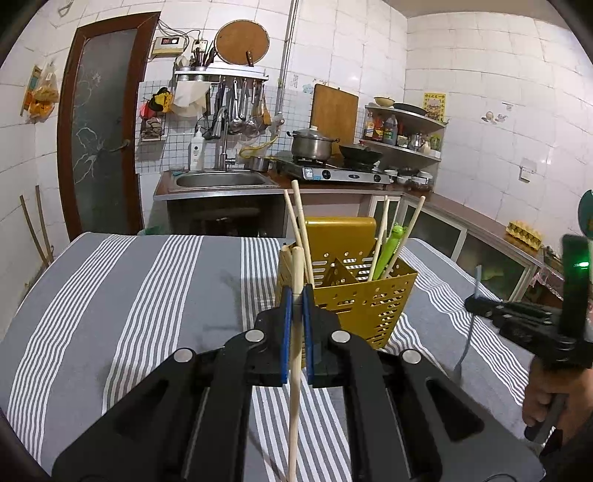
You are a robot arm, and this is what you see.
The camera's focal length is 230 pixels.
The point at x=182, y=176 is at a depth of 43.3 inches.
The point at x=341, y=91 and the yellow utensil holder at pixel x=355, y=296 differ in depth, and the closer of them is the yellow utensil holder at pixel x=355, y=296.
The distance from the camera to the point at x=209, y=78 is 40.9 inches.
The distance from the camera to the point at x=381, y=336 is 10.4 inches.
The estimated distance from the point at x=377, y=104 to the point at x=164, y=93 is 63.8 inches.
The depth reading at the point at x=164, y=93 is 34.8 inches.
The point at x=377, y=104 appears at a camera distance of 64.3 inches.
